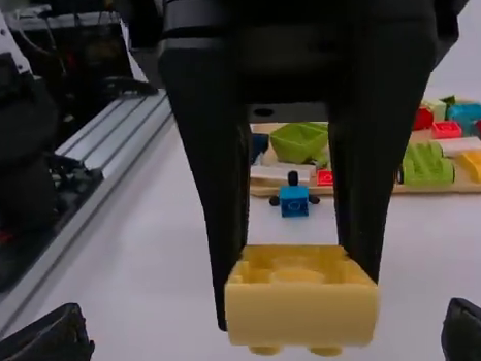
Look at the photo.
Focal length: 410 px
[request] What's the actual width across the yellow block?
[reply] About 0.032 m
